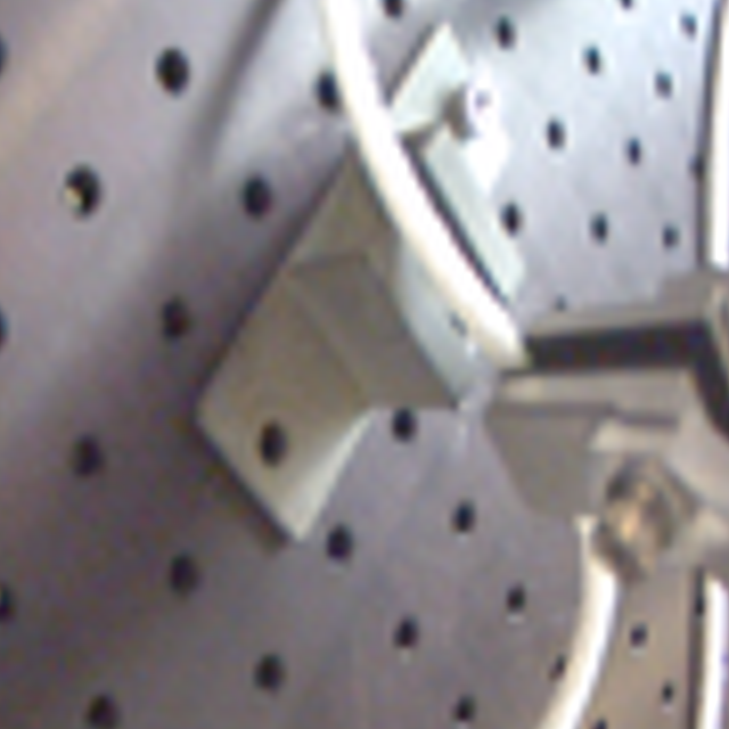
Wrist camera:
Q: What is the true 3D distance from the spot at (339, 544) to the spot at (372, 446)?
A: 1.7 cm.
Q: Does this frame include the grey bracket? Write 1 for yes and 0 for no.
A: 1
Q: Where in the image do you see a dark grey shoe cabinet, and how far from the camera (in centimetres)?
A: No dark grey shoe cabinet in view, so I can't say.
